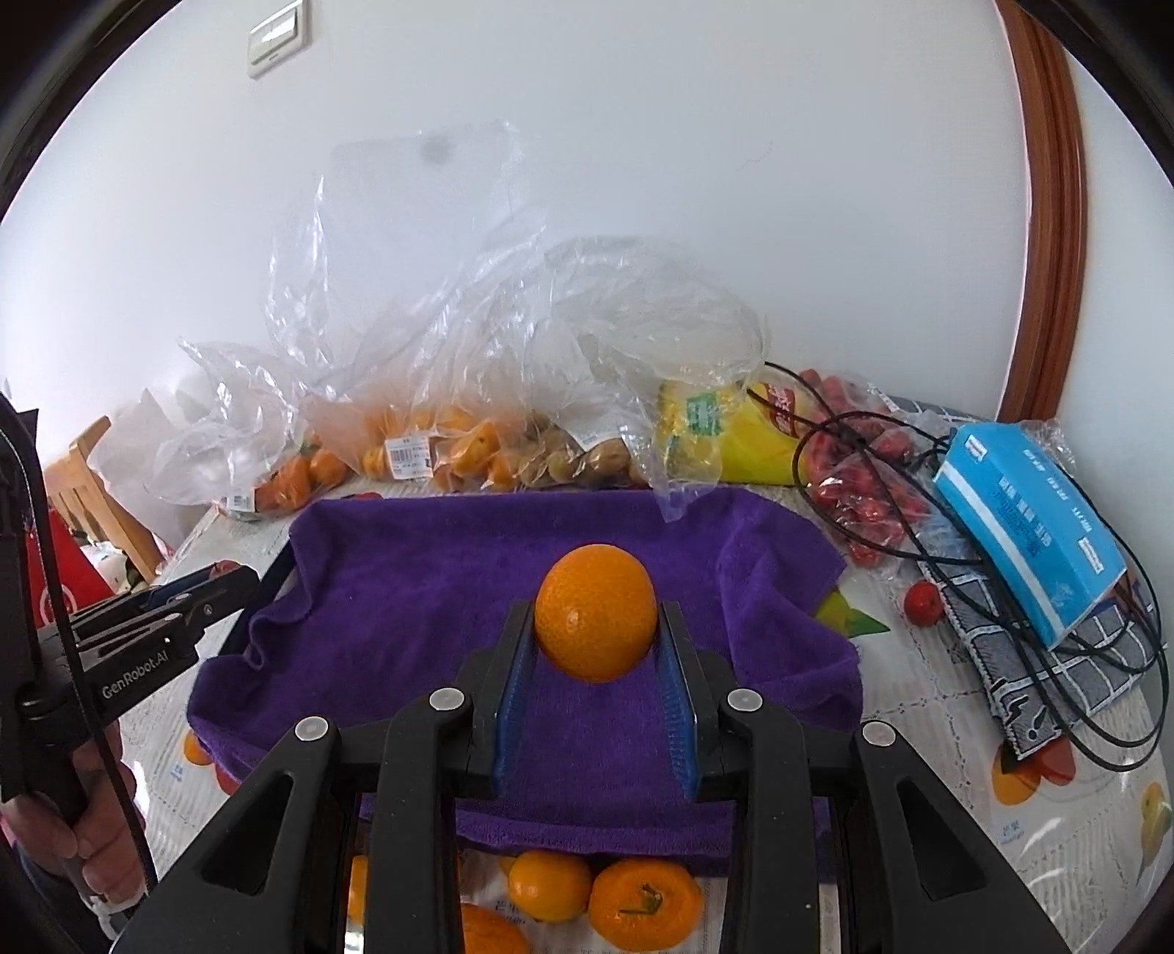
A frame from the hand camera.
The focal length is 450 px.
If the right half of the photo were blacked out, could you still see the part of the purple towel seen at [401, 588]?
Yes
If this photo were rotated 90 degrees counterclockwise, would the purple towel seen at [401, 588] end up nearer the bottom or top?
Bottom
